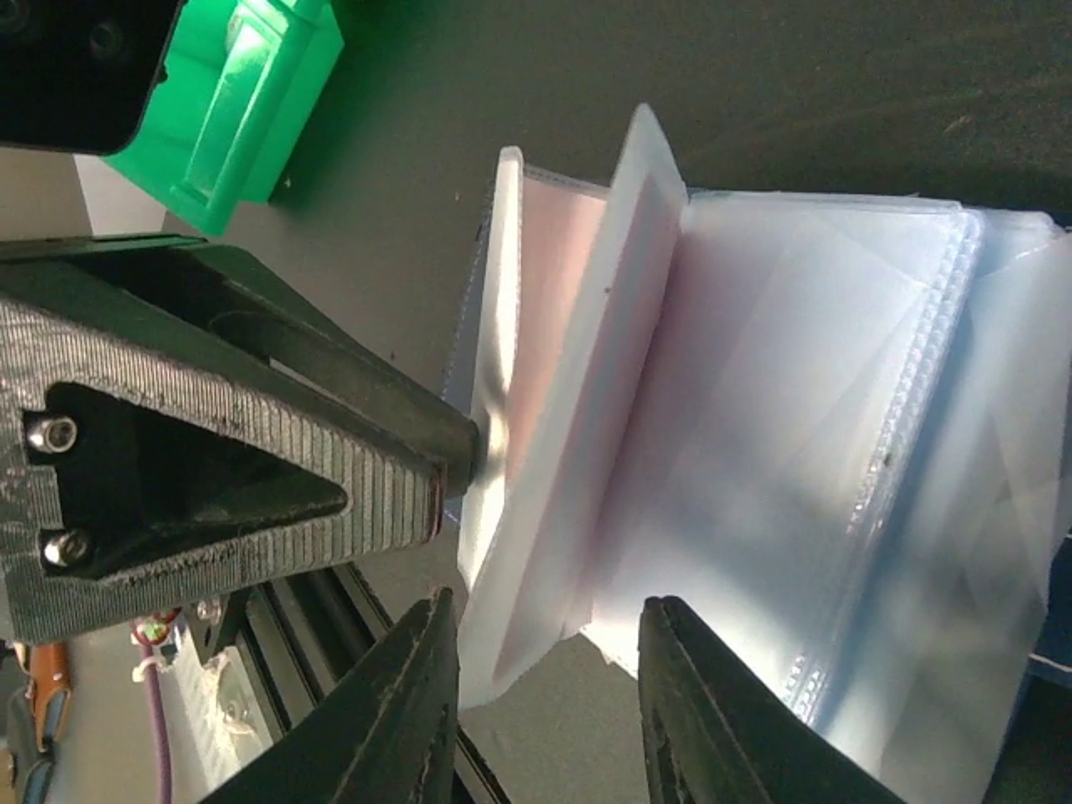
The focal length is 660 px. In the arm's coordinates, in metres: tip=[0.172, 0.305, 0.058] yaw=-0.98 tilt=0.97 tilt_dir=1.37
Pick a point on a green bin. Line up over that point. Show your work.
Green bin: at (252, 62)
Spot straight below the gripper: (677, 611)
Error right in the picture: about -0.185 m
Error up in the picture: about 0.205 m
Picture right, in the arm's axes = (cos(yaw), sin(yaw)) = (cos(-0.98), sin(-0.98)) = (0.557, -0.830)
Picture up, in the arm's axes = (-sin(yaw), cos(yaw)) = (0.830, 0.557)
Move = error right * picture right + error up * picture up = -0.185 * (0.557, -0.830) + 0.205 * (0.830, 0.557) = (0.067, 0.268) m
New position = tip + move = (0.172, 0.305) + (0.067, 0.268) = (0.239, 0.573) m
Length of the move = sqrt(0.067^2 + 0.268^2) = 0.276 m
Lined up before moving (within 0.02 m)? 0.276 >= 0.02, so no
